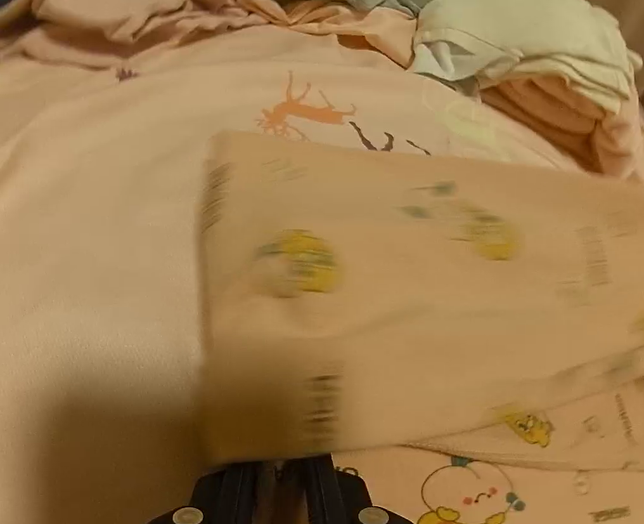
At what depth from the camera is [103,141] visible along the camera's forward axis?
0.574 feet

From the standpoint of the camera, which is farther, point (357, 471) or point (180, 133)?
point (180, 133)

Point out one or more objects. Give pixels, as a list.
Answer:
- printed garment (409, 302)

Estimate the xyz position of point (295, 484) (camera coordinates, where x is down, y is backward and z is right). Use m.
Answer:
(0.064, -0.100, -0.007)

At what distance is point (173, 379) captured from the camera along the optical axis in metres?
0.114

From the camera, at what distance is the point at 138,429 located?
0.328 feet

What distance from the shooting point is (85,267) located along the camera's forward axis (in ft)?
0.425

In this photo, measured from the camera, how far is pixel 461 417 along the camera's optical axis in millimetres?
122

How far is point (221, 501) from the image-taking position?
7.3 cm

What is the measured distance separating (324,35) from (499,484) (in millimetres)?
414

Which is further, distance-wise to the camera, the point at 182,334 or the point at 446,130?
the point at 446,130

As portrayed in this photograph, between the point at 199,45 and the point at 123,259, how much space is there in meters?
0.239

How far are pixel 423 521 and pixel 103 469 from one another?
10.4 cm

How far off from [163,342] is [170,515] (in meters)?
0.066

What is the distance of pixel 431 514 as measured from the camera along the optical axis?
10.6 centimetres

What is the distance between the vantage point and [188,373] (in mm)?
116

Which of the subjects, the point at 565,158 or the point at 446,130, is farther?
the point at 565,158

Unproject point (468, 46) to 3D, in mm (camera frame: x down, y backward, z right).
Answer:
(-226, -337, 151)
